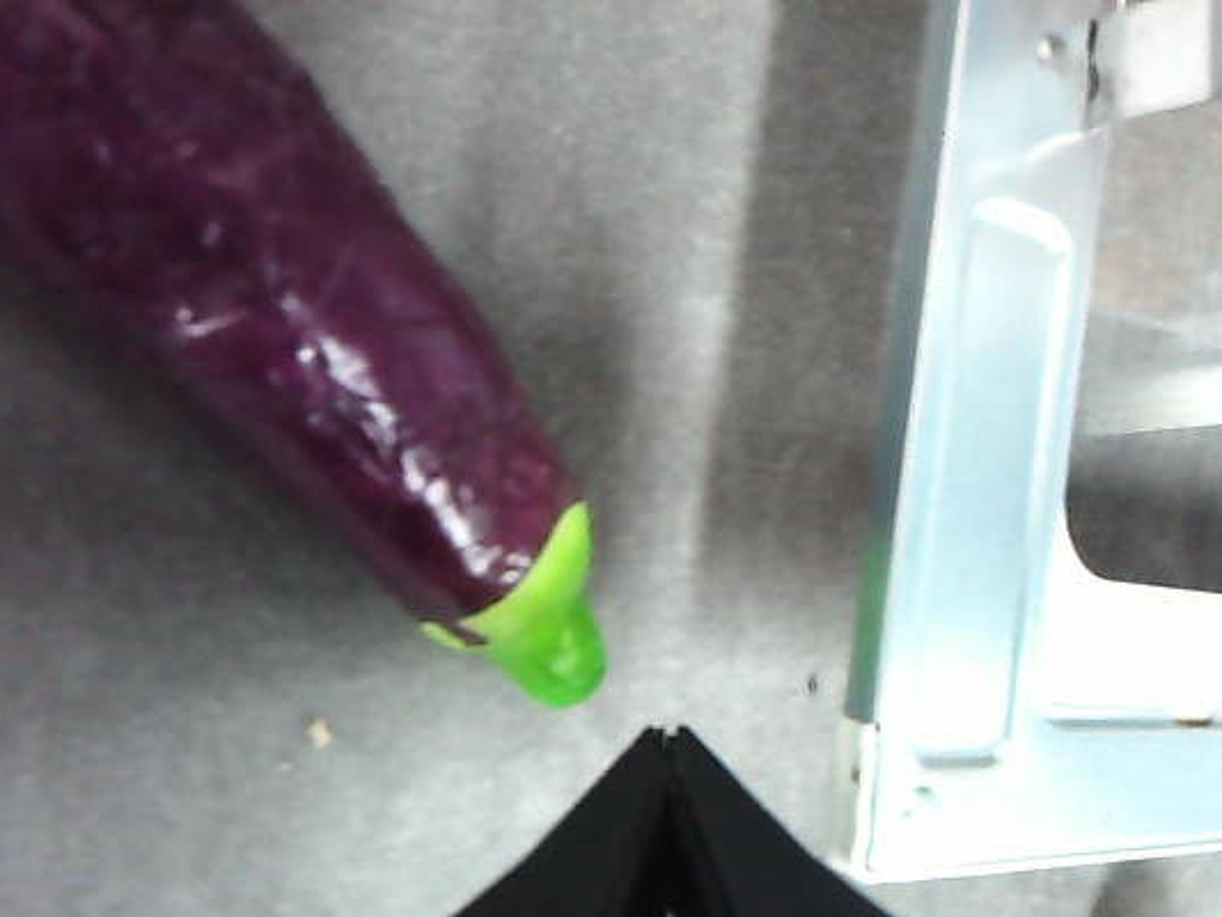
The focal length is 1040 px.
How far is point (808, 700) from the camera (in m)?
0.187
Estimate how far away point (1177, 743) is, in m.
0.156
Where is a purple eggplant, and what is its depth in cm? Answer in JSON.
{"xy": [147, 150], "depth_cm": 9.4}
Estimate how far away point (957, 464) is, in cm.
12.8
